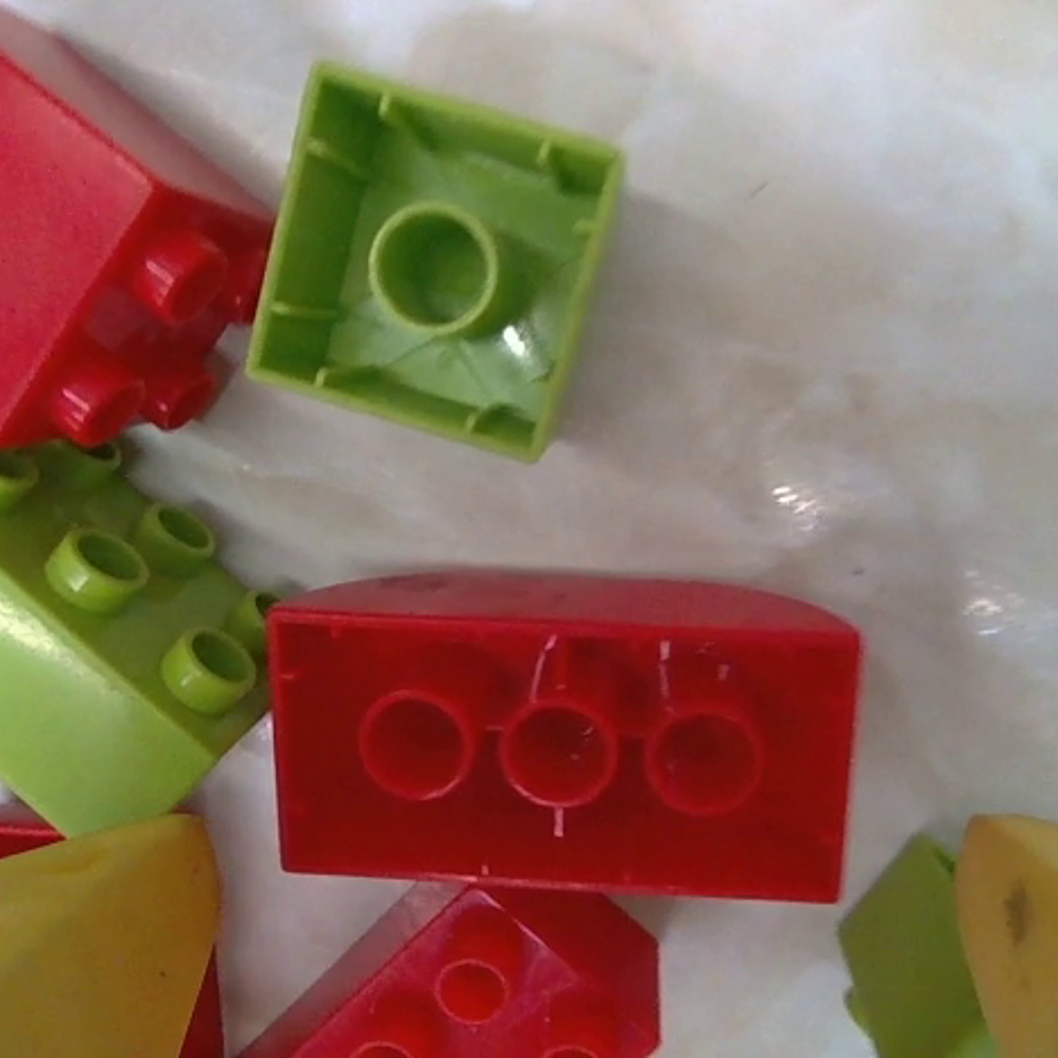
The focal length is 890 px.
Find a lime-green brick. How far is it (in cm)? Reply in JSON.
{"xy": [432, 186], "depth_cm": 10.0}
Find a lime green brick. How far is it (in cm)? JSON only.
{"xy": [914, 1002], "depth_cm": 10.5}
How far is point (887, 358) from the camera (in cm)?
10.9
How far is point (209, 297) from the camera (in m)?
0.091
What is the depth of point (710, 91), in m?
0.104
